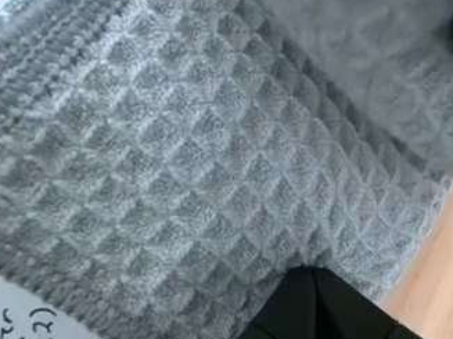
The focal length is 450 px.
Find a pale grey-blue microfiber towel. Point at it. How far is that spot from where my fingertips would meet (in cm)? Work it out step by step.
Where the fingertips would meet: pixel (312, 293), depth ≈ 11.0 cm
Pale grey-blue microfiber towel: pixel (154, 166), depth ≈ 8.7 cm
Ahead = object depth - fingertip depth = 8.7 - 11.0 = -2.3 cm
Right of the fingertips ≈ -3.3 cm
Down from the fingertips ≈ -2.8 cm
Total distance = √(ahead² + right² + down²) = √((-2.3)² + (-3.3)² + (-2.8)²) = 4.9 cm
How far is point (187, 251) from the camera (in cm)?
9.0
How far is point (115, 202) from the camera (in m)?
0.08
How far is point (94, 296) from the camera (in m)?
0.08
